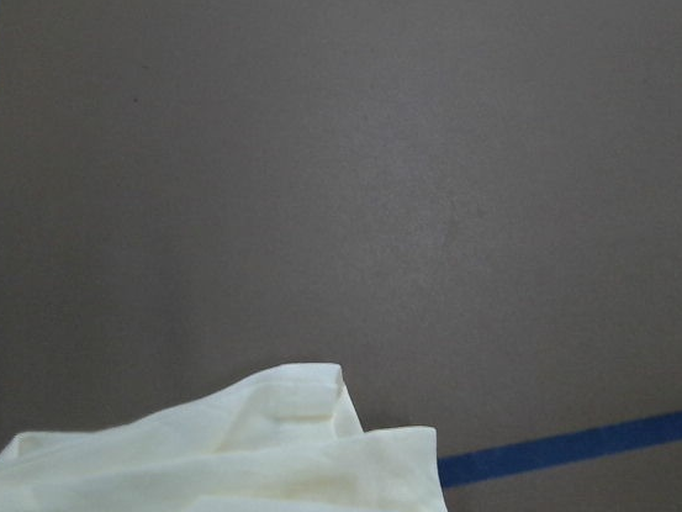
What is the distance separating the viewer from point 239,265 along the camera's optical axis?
23.5 cm

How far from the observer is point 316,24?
30.1 cm

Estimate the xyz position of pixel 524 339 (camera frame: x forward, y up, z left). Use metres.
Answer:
(0.222, -0.033, -0.072)

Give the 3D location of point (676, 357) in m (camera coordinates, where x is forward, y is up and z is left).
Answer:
(0.219, -0.040, -0.132)

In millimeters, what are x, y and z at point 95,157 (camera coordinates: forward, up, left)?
(259, 44, 109)

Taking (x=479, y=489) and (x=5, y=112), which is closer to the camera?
(x=479, y=489)

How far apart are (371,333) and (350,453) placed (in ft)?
0.16

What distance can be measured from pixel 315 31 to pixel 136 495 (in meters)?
0.23

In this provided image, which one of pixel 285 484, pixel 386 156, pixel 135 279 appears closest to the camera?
pixel 285 484

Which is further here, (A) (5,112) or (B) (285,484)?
(A) (5,112)

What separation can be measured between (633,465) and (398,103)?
0.18m

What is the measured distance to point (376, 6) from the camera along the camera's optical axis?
308 millimetres

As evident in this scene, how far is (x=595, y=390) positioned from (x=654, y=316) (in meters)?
0.04

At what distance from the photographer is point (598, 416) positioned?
0.21 m

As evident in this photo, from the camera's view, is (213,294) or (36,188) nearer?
(213,294)

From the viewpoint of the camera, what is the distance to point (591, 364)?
0.713 ft

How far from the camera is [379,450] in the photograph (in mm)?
191

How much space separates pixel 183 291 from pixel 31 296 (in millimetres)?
59

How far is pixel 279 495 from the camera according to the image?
181mm

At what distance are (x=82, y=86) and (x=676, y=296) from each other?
28.4 cm

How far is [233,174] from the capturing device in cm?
25.6

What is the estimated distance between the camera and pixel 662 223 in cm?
24.8

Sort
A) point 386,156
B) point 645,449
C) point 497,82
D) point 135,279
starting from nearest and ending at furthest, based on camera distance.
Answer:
point 645,449, point 135,279, point 386,156, point 497,82
